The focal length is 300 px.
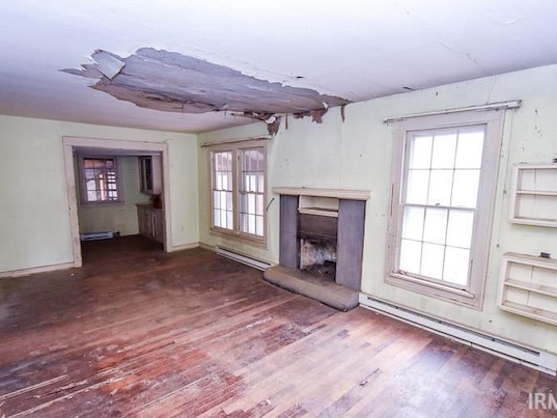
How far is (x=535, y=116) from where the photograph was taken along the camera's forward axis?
2.47 metres

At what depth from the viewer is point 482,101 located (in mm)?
2701

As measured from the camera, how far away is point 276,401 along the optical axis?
205cm

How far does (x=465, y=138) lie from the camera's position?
9.42 feet

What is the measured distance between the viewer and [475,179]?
2.84 meters

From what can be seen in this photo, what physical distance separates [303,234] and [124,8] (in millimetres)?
3414

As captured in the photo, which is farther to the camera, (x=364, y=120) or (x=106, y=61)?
(x=364, y=120)

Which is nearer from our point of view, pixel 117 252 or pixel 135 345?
pixel 135 345

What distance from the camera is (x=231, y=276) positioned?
4.57 meters

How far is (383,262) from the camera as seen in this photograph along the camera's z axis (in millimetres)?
3476

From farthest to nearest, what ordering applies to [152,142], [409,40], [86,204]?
[86,204]
[152,142]
[409,40]

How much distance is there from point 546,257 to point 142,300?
13.3 feet

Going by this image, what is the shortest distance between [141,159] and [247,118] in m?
4.25

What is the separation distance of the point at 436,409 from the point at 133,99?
3826mm

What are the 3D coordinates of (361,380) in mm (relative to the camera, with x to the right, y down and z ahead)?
(628, 1312, 2318)

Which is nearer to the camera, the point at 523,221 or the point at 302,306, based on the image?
the point at 523,221

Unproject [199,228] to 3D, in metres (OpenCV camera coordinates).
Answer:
(-1.74, 0.43, 6.37)

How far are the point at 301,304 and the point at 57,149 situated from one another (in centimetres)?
444

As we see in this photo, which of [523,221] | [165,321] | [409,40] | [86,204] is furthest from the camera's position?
[86,204]

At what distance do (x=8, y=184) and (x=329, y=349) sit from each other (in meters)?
4.99

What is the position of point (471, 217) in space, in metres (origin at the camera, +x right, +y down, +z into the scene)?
(1.79, 0.08, 2.89)

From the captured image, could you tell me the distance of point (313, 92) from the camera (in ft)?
10.2

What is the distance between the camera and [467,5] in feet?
5.09
